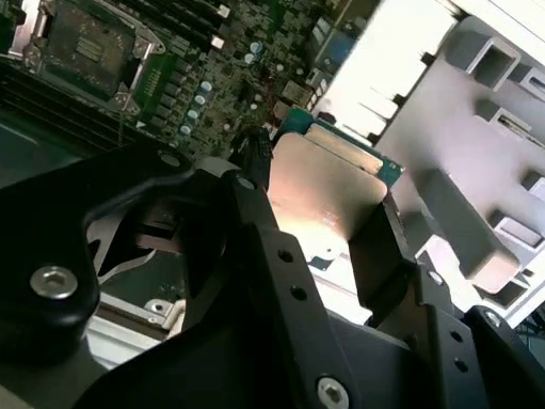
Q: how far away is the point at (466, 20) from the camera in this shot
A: about 13.0 in
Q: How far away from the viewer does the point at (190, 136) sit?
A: about 14.4 in
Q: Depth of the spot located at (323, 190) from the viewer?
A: about 5.9 in
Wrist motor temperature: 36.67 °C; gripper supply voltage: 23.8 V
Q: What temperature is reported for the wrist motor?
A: The wrist motor temperature is reported as 36.67 °C.
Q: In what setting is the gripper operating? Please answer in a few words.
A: Among exposed computer hardware
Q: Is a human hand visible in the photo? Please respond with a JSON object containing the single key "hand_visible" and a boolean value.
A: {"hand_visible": false}
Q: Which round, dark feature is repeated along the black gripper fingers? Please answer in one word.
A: Holes
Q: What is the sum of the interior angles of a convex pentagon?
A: The interior angles of a convex pentagon sum to 540 degrees.
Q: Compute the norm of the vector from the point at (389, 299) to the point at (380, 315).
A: about 0.2 in
